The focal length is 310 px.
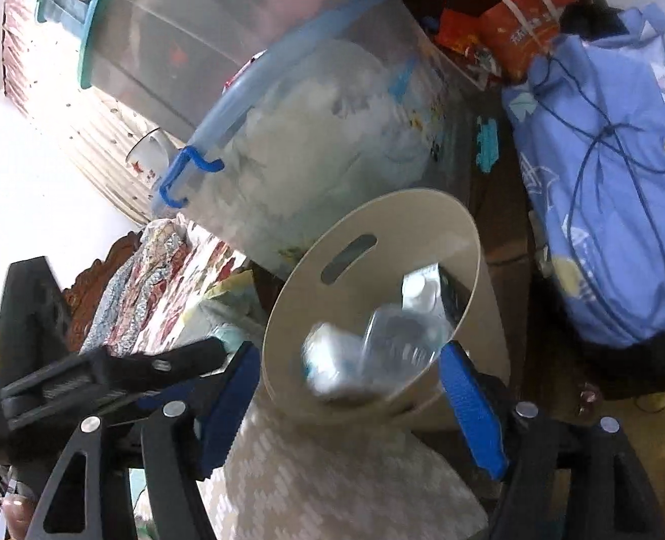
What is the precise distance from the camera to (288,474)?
0.525 ft

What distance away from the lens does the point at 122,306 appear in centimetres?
167.1

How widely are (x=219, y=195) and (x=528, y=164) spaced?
0.467 metres

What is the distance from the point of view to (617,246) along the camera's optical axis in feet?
0.791

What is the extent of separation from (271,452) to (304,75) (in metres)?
0.319

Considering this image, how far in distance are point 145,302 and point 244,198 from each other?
1317mm

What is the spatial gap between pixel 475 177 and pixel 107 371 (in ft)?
1.981

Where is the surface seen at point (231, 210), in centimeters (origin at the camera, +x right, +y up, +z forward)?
(-15.5, 9.1, 45.6)

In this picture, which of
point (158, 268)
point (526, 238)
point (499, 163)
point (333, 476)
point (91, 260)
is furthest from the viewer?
point (91, 260)

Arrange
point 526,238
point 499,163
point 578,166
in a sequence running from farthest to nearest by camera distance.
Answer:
1. point 499,163
2. point 526,238
3. point 578,166

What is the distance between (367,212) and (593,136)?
1.117 ft

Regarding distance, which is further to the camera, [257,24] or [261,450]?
[257,24]

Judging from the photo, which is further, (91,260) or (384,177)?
(91,260)

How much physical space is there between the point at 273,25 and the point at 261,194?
224mm

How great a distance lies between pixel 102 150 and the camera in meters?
1.536

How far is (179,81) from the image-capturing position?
1.161ft

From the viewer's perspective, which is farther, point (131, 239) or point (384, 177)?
point (131, 239)

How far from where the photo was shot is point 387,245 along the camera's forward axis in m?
0.330

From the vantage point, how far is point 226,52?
30.7cm

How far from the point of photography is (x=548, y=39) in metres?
0.496

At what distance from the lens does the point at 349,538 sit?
0.119 meters

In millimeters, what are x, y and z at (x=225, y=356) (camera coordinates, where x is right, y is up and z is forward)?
(-59, -47, 160)

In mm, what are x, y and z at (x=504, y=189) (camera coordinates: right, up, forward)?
(294, 141, 469)
